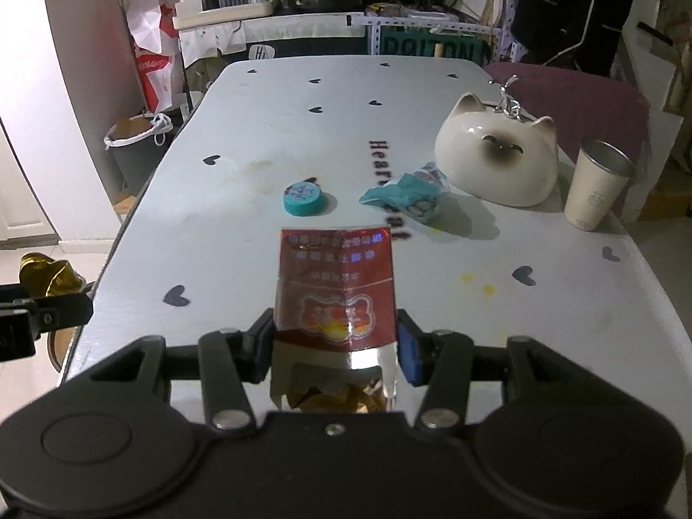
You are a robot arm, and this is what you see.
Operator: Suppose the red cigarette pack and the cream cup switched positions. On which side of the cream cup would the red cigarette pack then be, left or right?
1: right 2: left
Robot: 1: right
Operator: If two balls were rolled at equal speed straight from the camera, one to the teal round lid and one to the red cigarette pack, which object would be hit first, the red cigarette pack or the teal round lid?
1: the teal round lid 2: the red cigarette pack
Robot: 2: the red cigarette pack
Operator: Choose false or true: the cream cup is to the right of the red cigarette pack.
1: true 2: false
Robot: 1: true
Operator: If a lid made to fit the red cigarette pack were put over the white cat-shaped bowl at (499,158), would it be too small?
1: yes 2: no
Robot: 1: yes
